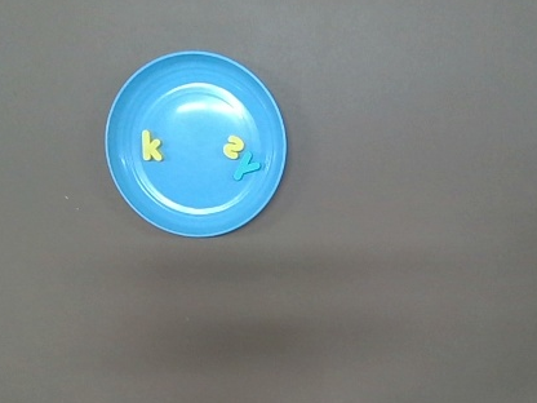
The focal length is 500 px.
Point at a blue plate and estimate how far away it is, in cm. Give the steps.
Position in the image: (195, 137)
Edges: (196, 52), (196, 235)
Size in pixels = 235 - 52 = 183 px
Actual size ≈ 19.7 cm
Distance = focal length * actual size / size in pixels = 500 * 19.7 / 183 = 53.8 cm
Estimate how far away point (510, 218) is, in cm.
57.7
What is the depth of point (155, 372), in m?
0.634
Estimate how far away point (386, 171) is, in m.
0.567
